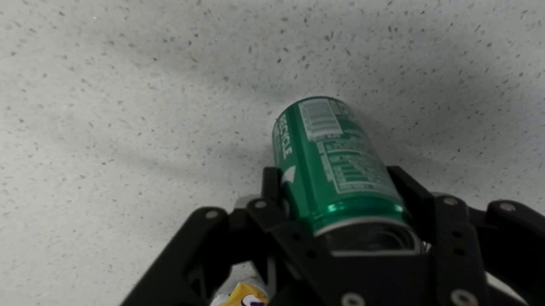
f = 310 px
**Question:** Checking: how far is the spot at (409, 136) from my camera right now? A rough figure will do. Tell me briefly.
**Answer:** The camera depth at the spot at (409, 136) is 0.21 meters.

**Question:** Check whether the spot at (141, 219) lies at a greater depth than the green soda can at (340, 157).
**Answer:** Yes

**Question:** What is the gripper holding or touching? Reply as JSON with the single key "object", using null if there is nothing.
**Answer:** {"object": "green can"}

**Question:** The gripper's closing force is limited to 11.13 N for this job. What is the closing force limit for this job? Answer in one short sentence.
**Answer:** The closing force limit is 11.13 N.

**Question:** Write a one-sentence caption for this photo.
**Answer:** A black robotic gripper reaches around an object on a pale, speckled surface.

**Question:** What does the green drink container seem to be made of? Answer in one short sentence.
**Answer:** It seems to be made of thin metal, probably aluminium.

